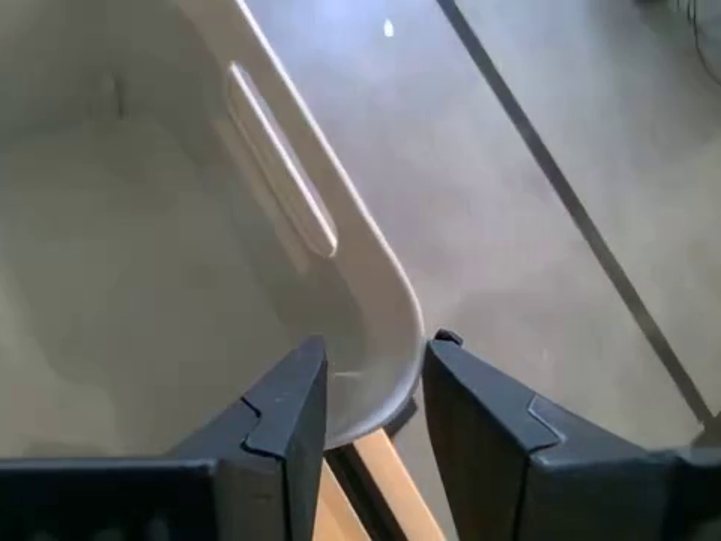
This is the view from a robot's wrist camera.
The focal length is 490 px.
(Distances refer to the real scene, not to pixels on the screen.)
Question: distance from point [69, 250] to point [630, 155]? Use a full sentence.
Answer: Point [69, 250] and point [630, 155] are 189 centimetres apart.

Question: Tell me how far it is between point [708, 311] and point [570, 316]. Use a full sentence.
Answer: The direct distance between point [708, 311] and point [570, 316] works out to 61 centimetres.

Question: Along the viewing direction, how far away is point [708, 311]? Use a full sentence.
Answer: Point [708, 311] appears at a camera distance of 170 centimetres.

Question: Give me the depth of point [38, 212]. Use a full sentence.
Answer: By my estimate, point [38, 212] is 23 centimetres from the camera.

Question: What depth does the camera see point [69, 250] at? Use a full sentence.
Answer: From where the picture was taken, point [69, 250] is about 23 centimetres away.

